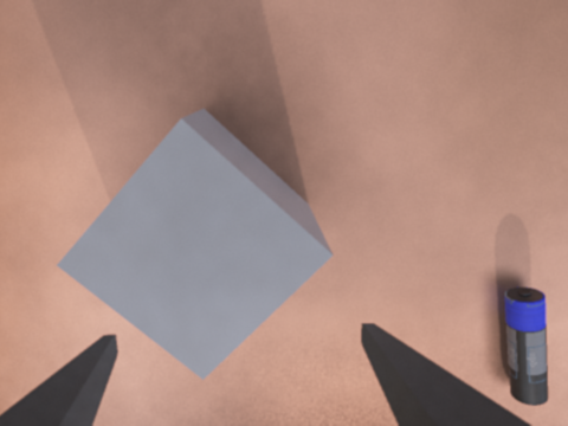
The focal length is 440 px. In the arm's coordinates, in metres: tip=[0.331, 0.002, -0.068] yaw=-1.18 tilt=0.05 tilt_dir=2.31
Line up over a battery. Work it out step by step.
Battery: pixel (527, 344)
Where the gripper would land: (241, 305)
Offset right in the picture ~ 0.116 m
Offset up in the picture ~ -0.044 m
Picture right, in the arm's axes = (cos(yaw), sin(yaw)) = (cos(-1.18), sin(-1.18)) = (0.381, -0.925)
Picture up, in the arm's axes = (-sin(yaw), cos(yaw)) = (0.925, 0.381)
Move = offset right * picture right + offset up * picture up = 0.116 * (0.381, -0.925) + (-0.044) * (0.925, 0.381) = (0.003, -0.124) m
Goal = tip + move = (0.331, 0.002) + (0.003, -0.124) = (0.334, -0.122) m
Distance to move = sqrt(0.003**2 + (-0.124)**2) = 0.124 m
Lined up already (within 0.02 m)? 0.124 >= 0.02, so no
